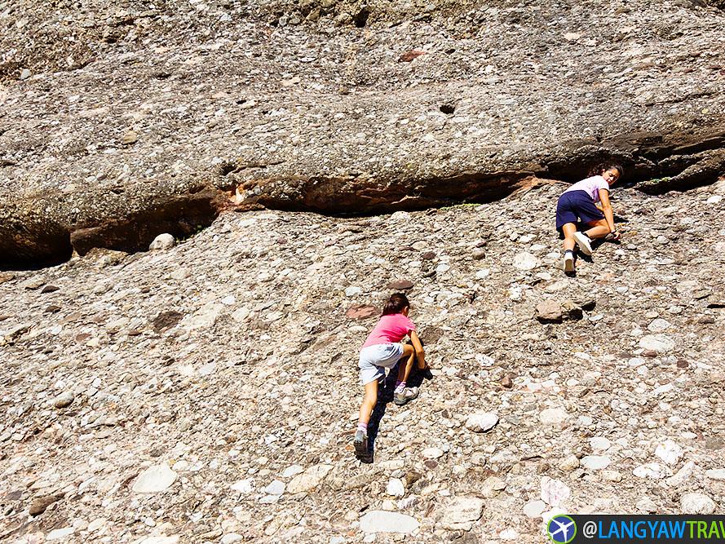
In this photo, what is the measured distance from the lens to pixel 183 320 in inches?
259

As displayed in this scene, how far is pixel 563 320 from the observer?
5.57m

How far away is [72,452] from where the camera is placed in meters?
5.22

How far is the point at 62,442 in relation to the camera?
5355 mm

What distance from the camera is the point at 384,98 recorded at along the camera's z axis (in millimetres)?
8955

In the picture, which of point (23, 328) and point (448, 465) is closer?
point (448, 465)

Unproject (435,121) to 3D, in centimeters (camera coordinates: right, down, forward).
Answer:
(100, -206, 826)

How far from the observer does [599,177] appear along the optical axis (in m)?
6.90

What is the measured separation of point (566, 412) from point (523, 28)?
7042mm

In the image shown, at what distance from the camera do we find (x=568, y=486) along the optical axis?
4.06 meters

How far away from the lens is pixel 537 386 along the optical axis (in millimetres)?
4936

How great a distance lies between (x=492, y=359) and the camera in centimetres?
528

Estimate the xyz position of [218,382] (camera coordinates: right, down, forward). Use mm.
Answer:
(-1344, 1031, 5624)

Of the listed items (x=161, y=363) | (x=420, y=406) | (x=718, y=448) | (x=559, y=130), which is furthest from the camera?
(x=559, y=130)

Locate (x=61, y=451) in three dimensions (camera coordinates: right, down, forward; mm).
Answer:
(-2654, 1582, 5266)

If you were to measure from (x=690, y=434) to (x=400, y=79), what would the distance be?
6869mm

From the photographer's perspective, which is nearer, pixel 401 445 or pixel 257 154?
pixel 401 445

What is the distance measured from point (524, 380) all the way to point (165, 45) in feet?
27.7

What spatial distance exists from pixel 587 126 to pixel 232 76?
5.38 metres

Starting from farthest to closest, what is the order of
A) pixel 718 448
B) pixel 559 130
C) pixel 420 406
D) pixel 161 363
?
1. pixel 559 130
2. pixel 161 363
3. pixel 420 406
4. pixel 718 448

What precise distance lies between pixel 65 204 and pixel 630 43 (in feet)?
27.3

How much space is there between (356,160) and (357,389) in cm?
371

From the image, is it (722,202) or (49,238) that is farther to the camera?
(49,238)
